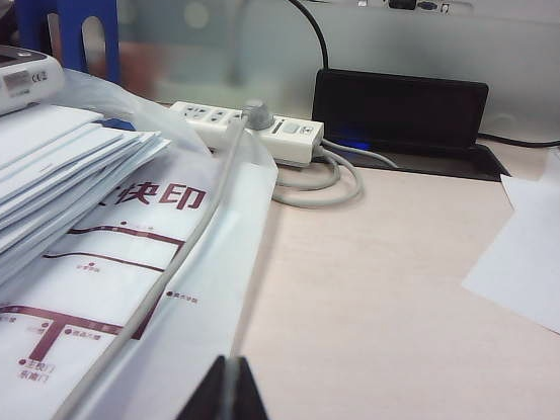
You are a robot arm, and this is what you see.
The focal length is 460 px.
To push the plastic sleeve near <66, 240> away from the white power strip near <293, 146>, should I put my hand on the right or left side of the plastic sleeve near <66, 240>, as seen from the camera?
right
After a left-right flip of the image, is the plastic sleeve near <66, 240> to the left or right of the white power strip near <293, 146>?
right
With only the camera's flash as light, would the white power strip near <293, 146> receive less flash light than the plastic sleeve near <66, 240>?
yes
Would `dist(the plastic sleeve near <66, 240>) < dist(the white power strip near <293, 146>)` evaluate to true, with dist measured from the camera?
yes
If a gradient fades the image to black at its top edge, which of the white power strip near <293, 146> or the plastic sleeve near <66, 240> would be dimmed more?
the white power strip
